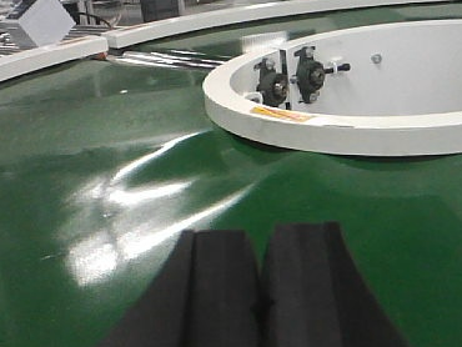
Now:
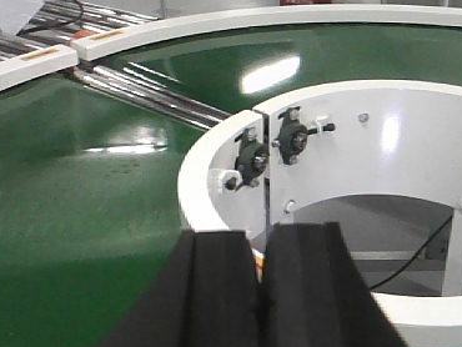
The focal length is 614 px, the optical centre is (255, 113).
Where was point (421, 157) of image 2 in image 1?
[436, 92]
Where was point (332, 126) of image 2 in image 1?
[348, 66]
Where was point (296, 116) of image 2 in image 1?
[312, 54]
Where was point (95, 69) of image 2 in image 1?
[125, 54]
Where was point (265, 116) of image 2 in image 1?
[281, 51]
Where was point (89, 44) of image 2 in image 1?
[118, 33]
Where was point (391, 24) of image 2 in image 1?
[400, 5]
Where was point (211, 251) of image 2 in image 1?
on the gripper
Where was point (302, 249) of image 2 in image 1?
on the gripper
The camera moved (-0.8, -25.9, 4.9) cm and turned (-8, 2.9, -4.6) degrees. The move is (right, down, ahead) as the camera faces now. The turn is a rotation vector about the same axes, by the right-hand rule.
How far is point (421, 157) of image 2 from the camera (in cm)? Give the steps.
Same point in image 1: (436, 92)
Lens distortion: small
Corrected for the turn = (436, 92) rotated by (8, -2.9, 4.6) degrees = (409, 20)
Shift in y = 20 - 157 = -137 px
Pixels from centre = 20 - 113 = -93 px
Depth = (focal length * move down - pixels from centre * move ahead) / shift = (614 * (-25.9) - (-93) * 4.9) / (-137) = (-15902.6 - (-455.7)) / (-137) = -15446.9 / (-137) = 112.8 cm
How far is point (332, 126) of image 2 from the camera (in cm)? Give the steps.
Same point in image 1: (348, 66)
Lens distortion: small
Corrected for the turn = (348, 66) rotated by (8, -2.9, 4.6) degrees = (325, -15)
Shift in y = -15 - 126 = -141 px
Pixels from centre = -15 - 113 = -128 px
Depth = (focal length * move down - pixels from centre * move ahead) / shift = (614 * (-25.9) - (-128) * 4.9) / (-141) = (-15902.6 - (-627.2)) / (-141) = -15275.4 / (-141) = 108.3 cm
